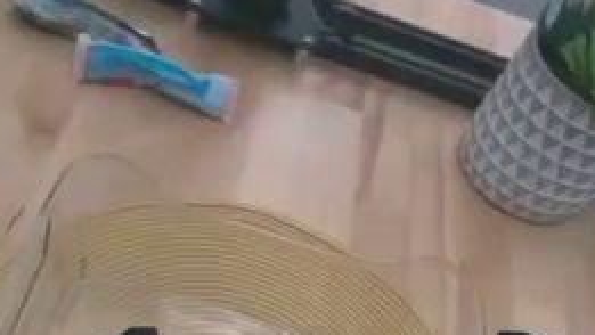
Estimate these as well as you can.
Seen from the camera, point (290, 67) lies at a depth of 70 cm.
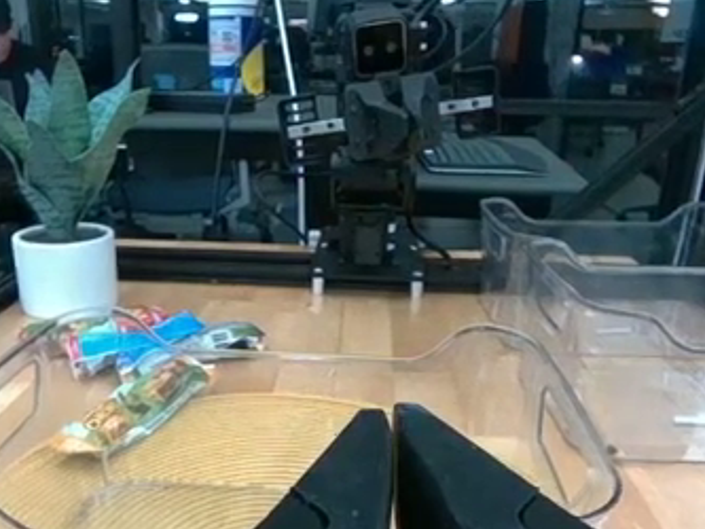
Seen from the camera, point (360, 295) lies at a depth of 75 cm.
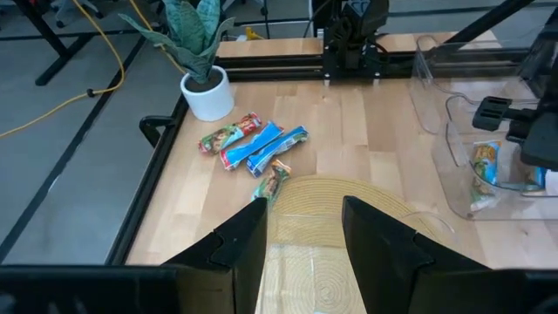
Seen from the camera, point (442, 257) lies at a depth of 6 cm.
